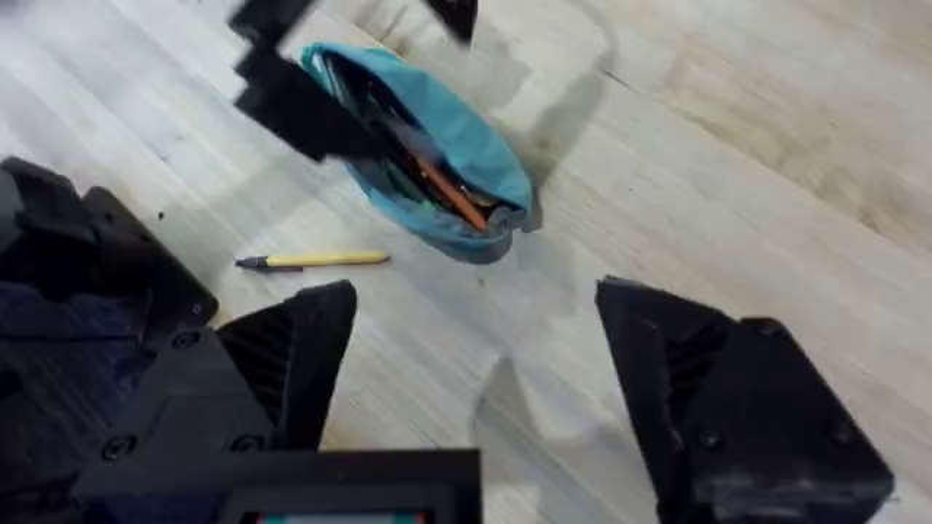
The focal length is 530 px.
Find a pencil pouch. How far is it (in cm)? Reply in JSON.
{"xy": [425, 125], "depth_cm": 38.9}
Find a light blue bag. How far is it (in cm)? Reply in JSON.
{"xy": [474, 150], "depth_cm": 39.3}
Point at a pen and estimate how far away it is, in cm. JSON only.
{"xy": [364, 256], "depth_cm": 46.7}
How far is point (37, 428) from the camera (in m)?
1.553
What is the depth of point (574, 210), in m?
0.444
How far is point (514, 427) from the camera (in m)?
0.416
